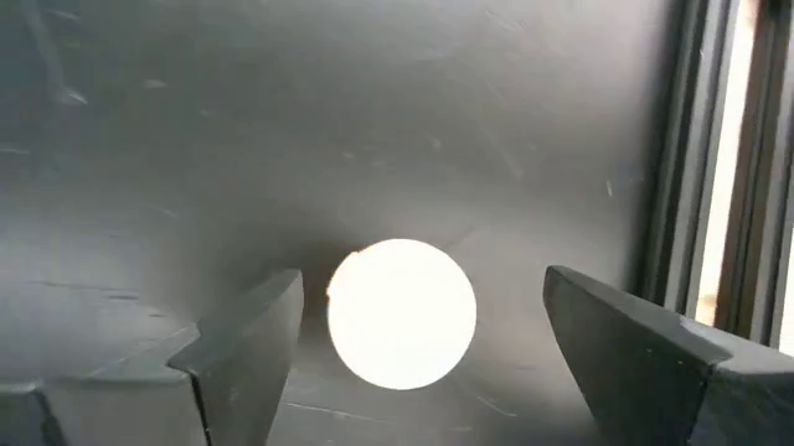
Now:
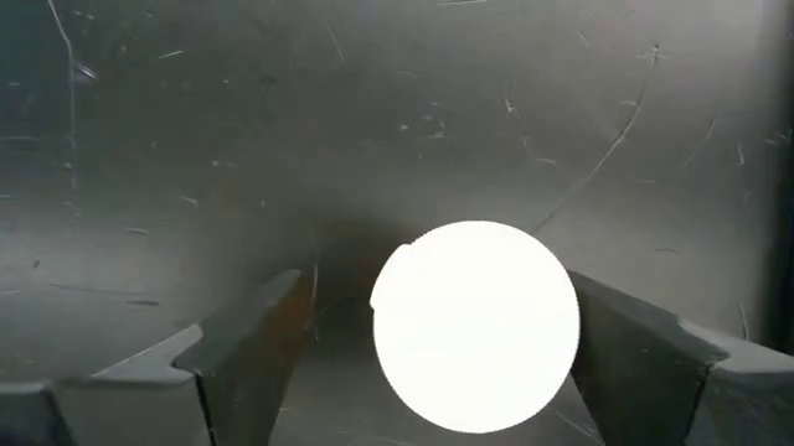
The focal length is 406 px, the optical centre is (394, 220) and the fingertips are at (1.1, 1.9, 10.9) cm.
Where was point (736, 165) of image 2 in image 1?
[607, 195]
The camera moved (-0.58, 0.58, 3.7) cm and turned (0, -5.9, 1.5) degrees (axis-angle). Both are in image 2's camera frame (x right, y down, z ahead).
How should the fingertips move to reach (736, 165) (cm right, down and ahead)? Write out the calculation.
Same point in image 1: (607, 195)
Lens distortion: small
Without the rotation = (607, 195) rotated by (0, 5.9, -1.5) degrees = (663, 187)
Shift in x = 663 - 736 = -73 px
Pixels from centre = 663 - 394 = 269 px
Depth = (focal length * move right - pixels from centre * move ahead) / shift = (406 * (-0.58) - 269 * 3.7) / (-73) = (-235.48 - 995.3) / (-73) = -1230.78 / (-73) = 16.9 cm
Right of the camera ≈ 14.5 cm
Down from the camera ≈ -2.3 cm
From the fingertips = (right, down, depth) - fingertips = (14.5, -2.3, 16.9) - (1.1, 1.9, 10.9) = (13.4, -4.2, 6.0) cm
If I closed now, would that point be between the fingertips? no
